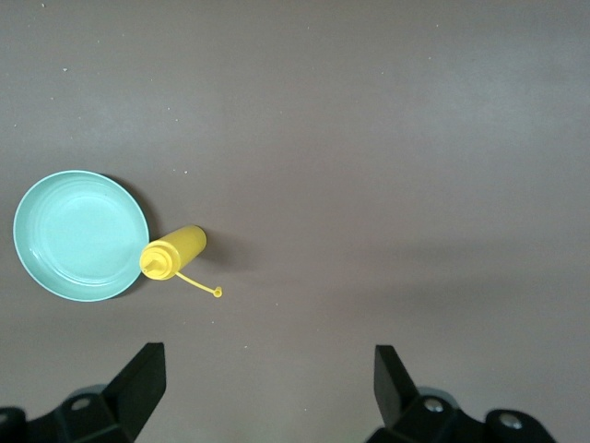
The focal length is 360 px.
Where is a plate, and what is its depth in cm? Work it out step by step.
Pixel: (80, 233)
Endpoints: (64, 297), (95, 173)
Size in the image = √((95 − 64)² + (297 − 173)²) = 128 px
Real size ≈ 19.7 cm
Distance from the camera = focal length × real size ÷ size in the image = 360 × 19.7 ÷ 128 = 55.4 cm
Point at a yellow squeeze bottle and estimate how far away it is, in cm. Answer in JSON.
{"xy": [162, 260], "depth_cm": 40.3}
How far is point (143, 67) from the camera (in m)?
0.515
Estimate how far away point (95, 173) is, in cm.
51.0
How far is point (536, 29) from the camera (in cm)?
51.9
